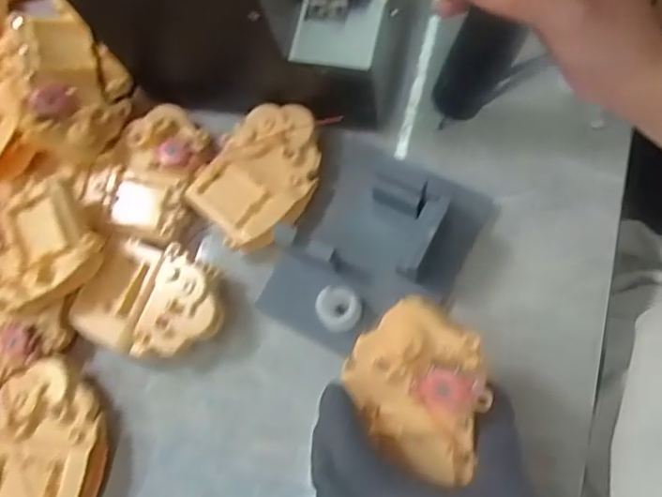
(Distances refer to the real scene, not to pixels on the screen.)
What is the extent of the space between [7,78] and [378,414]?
0.329m

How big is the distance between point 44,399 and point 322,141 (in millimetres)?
245

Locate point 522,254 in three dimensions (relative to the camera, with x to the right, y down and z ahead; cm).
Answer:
(12.6, 0.4, 36.4)

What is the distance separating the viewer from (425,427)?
0.272 m

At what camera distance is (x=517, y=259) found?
363mm

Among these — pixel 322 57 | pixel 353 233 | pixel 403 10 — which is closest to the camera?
pixel 322 57

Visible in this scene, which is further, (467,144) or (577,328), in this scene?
(467,144)

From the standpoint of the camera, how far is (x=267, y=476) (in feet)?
1.147

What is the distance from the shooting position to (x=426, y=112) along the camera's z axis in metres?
0.395

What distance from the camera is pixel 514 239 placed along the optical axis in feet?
1.204

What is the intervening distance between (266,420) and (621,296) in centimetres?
26.6

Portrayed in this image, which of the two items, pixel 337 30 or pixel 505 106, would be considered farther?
pixel 505 106

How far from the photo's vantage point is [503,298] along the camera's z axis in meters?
0.356

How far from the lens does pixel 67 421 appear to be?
35.0 centimetres

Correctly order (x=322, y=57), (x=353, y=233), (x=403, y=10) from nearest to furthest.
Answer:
(x=322, y=57)
(x=353, y=233)
(x=403, y=10)

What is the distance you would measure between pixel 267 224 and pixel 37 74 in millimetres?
179

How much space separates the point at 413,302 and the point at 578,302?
0.137m

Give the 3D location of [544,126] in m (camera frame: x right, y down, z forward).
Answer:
(0.148, -0.085, 0.385)

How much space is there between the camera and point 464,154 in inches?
15.21

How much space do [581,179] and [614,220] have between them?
0.113ft

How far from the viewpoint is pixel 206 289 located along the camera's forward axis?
353mm

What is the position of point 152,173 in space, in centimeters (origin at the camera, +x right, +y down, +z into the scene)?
(-12.4, -5.3, 38.5)
